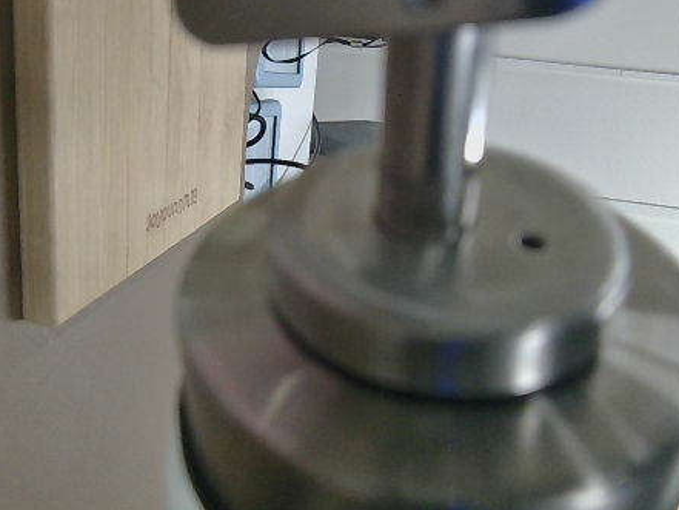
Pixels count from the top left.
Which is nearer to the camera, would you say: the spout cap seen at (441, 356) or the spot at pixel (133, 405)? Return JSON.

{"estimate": "spout cap seen at (441, 356)"}

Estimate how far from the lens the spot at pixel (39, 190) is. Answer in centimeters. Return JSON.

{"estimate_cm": 28.6}

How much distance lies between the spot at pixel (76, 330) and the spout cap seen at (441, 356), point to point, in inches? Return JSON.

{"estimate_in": 11.1}

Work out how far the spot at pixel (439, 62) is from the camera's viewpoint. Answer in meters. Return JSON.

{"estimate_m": 0.111}

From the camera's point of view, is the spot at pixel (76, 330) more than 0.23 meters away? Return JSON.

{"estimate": true}

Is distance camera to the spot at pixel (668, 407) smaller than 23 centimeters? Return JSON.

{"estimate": true}

